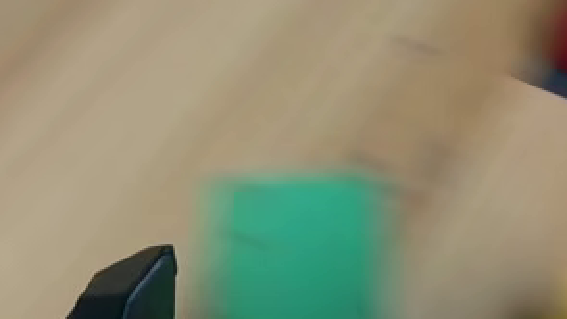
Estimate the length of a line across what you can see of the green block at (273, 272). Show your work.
True size ≈ 3.9 cm
Endpoints: (210, 272), (383, 272)
Apparent size = 383 − 210 = 173 px
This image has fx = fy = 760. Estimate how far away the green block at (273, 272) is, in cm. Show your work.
Depth = focal length × true size ÷ apparent size = 760 × 3.9 ÷ 173 = 17.1 cm
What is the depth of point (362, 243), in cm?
17.0
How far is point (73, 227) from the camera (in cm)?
22.8
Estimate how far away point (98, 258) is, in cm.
22.2
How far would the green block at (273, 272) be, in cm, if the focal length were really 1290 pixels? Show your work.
Depth = focal length × true size ÷ apparent size = 1290 × 3.9 ÷ 173 = 29.1 cm
